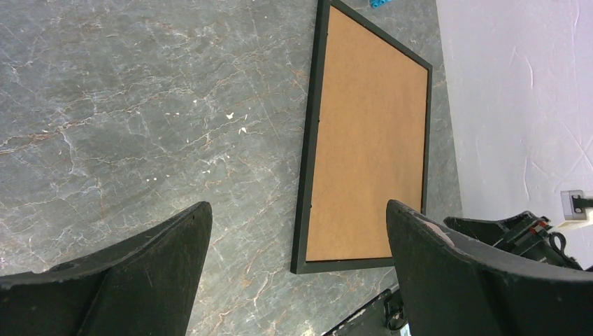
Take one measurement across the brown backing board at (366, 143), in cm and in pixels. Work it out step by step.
Physical size ≈ 43.7 cm
Edge pixels: (354, 268), (378, 29)
Apparent size = √((378 - 354)² + (268 - 29)²) = 240 px
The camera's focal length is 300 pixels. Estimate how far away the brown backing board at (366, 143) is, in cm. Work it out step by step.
Depth = focal length × physical size / apparent size = 300 × 43.7 / 240 = 54.6 cm
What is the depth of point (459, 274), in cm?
7.9
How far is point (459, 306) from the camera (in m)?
0.08
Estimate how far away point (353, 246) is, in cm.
50.6
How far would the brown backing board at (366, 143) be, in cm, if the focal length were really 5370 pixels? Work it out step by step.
Depth = focal length × physical size / apparent size = 5370 × 43.7 / 240 = 977.8 cm
